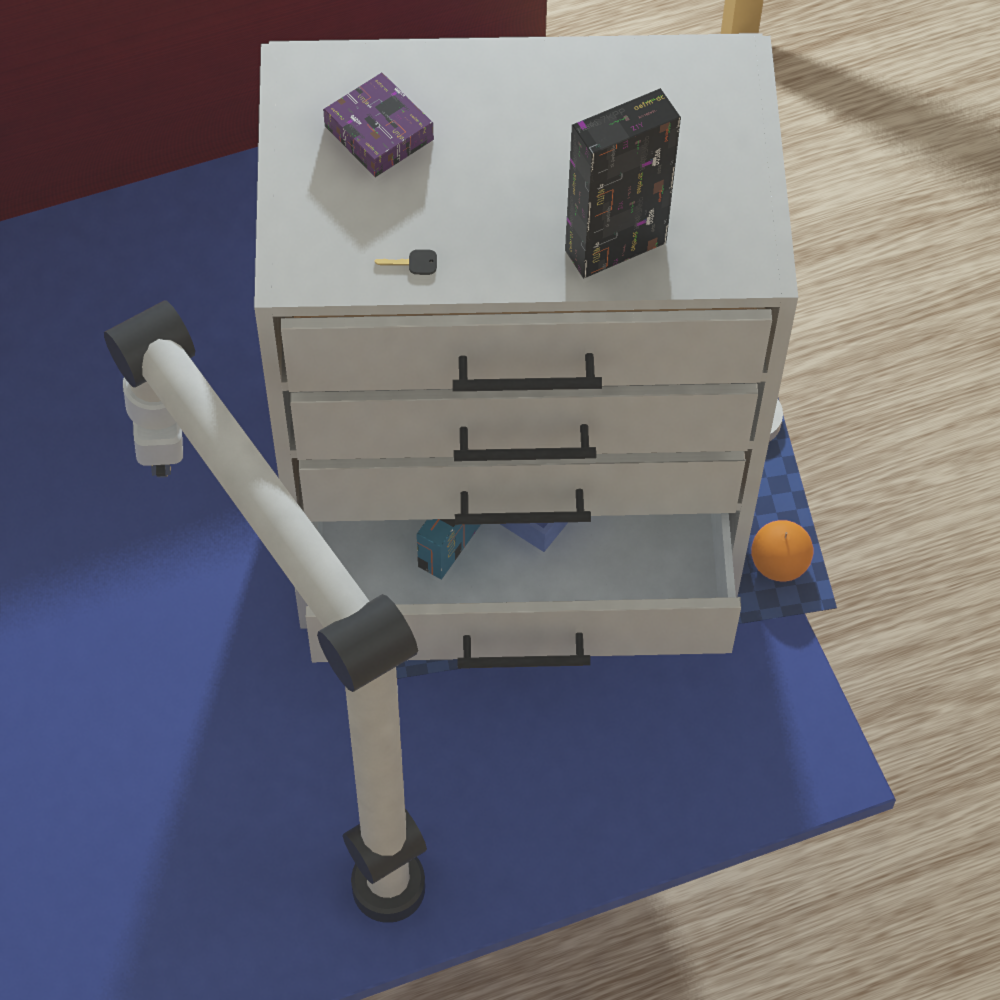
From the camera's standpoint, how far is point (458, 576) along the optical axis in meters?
2.579

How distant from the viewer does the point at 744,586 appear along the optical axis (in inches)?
107.75

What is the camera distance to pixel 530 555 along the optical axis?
259.2cm

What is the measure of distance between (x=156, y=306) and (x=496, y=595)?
0.534 m

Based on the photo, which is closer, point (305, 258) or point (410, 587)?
point (305, 258)

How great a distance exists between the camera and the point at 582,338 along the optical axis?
2.186 metres

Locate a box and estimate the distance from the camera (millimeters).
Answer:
[378,124], 2218 millimeters

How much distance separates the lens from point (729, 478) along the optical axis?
2.416 m

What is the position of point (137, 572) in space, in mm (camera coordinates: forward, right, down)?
(2741, -411, 82)

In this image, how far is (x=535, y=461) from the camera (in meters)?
2.383

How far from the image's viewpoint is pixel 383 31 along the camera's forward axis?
9.647ft

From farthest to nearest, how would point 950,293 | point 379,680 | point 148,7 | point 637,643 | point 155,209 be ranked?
point 950,293 > point 155,209 > point 148,7 > point 637,643 > point 379,680

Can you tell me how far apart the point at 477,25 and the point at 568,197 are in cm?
94.6

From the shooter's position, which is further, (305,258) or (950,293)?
(950,293)

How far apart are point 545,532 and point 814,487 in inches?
42.71

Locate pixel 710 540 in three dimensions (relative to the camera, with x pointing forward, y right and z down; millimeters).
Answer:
(2603, 226, 44)

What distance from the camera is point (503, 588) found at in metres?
2.572

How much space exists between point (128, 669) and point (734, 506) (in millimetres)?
709
